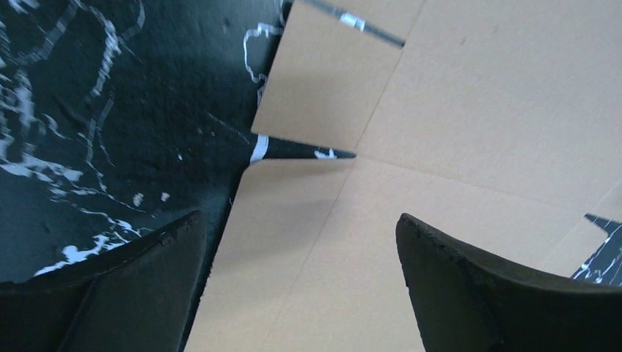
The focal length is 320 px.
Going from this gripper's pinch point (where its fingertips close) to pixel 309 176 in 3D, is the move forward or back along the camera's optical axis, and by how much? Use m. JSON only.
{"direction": "forward", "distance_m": 0.019}

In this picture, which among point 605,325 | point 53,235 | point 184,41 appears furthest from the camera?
point 53,235

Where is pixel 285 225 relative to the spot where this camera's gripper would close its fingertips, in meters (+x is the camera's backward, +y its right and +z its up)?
(-0.032, -0.009, -0.009)

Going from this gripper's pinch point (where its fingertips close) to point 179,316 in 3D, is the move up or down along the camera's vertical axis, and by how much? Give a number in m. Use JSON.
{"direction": "down", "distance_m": 0.033}

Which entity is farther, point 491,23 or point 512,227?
point 512,227

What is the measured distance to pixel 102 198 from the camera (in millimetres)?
142

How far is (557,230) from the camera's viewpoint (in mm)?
278

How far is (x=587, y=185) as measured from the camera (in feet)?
0.835

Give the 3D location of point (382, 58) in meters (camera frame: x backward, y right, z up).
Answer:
(-0.145, 0.035, 0.055)

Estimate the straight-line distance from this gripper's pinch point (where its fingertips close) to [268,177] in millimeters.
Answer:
27

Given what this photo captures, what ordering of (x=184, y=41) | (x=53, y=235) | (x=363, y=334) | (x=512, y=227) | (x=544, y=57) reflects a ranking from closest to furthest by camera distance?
1. (x=184, y=41)
2. (x=53, y=235)
3. (x=544, y=57)
4. (x=512, y=227)
5. (x=363, y=334)

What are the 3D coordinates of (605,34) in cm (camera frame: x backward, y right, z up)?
(-17.6, 16.8, 8.1)

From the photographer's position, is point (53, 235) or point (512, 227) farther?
point (512, 227)

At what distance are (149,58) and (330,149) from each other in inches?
3.52

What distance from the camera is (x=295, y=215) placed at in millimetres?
180

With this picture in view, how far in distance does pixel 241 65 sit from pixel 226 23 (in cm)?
1.7

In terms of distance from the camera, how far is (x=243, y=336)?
22.6 centimetres

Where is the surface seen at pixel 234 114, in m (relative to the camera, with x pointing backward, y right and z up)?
(-0.139, -0.031, 0.028)

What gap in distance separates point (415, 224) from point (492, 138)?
109 mm

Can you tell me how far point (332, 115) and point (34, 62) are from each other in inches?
4.59

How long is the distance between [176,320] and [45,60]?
4.04 inches

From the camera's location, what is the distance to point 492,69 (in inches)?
6.55

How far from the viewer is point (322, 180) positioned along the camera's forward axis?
172 millimetres

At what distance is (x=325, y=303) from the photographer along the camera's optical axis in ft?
0.762

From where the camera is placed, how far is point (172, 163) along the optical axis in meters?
0.143

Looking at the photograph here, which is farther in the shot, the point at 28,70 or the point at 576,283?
the point at 28,70

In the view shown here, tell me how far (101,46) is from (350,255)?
0.174 m
